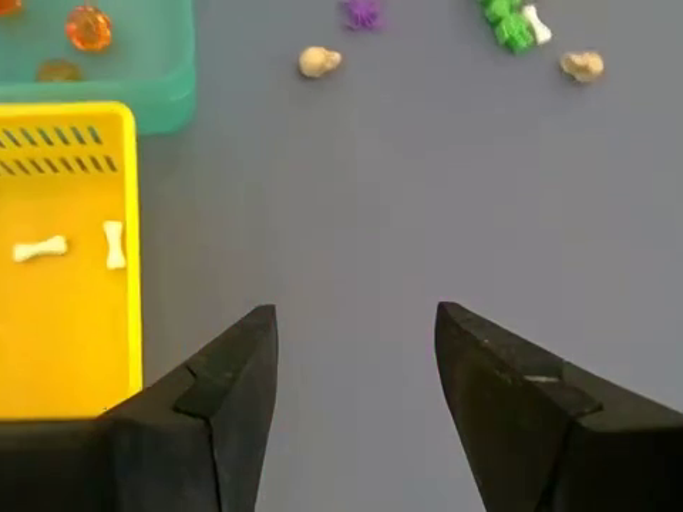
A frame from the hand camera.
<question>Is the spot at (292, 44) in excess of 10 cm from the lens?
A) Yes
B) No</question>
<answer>A</answer>
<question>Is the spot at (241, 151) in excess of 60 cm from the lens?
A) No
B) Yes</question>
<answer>A</answer>
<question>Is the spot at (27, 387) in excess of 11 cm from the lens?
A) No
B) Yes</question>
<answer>B</answer>
